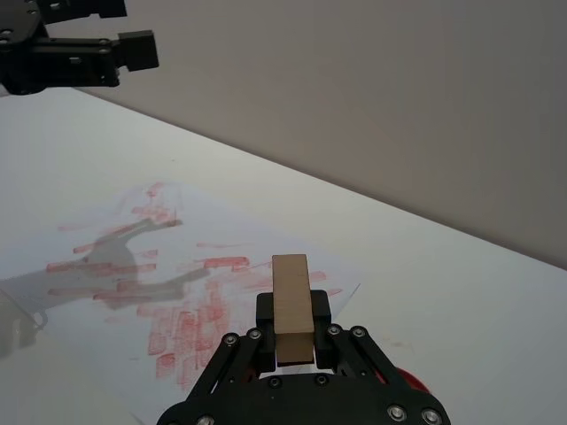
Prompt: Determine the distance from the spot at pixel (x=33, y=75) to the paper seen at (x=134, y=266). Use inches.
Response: 6.8 in

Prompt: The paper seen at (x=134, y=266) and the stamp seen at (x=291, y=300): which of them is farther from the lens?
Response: the paper

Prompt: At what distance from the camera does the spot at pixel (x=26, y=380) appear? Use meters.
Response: 0.223 m

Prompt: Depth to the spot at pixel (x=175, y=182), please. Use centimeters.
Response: 43.6 cm

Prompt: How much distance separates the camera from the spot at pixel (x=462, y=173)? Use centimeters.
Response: 38.6 cm

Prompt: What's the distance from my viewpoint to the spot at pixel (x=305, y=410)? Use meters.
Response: 0.098 m

